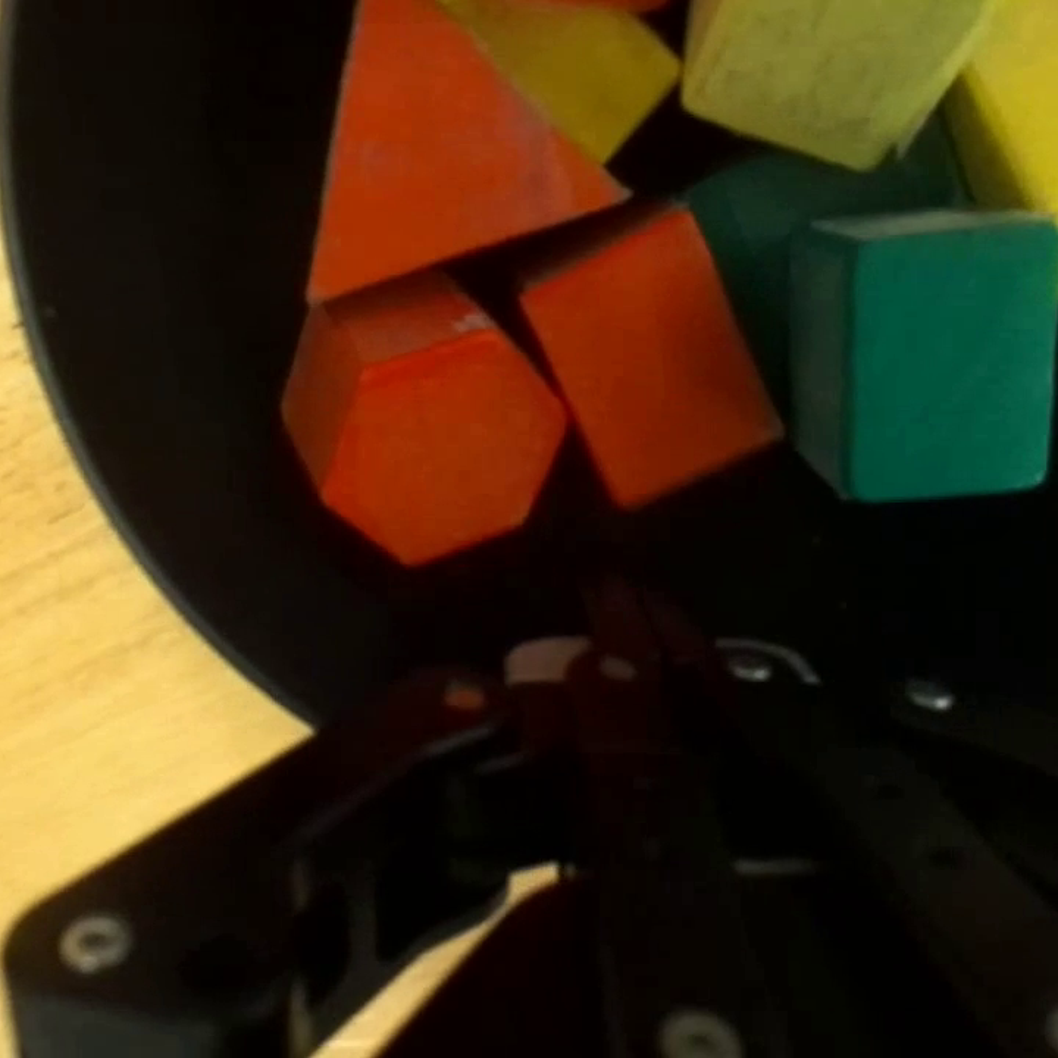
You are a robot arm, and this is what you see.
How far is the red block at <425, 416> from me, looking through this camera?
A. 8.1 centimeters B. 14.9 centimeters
B. 14.9 centimeters
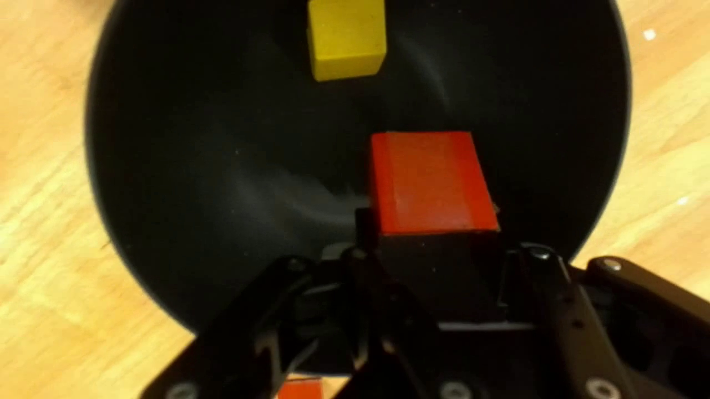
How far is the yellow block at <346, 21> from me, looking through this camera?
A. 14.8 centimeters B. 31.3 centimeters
A. 14.8 centimeters
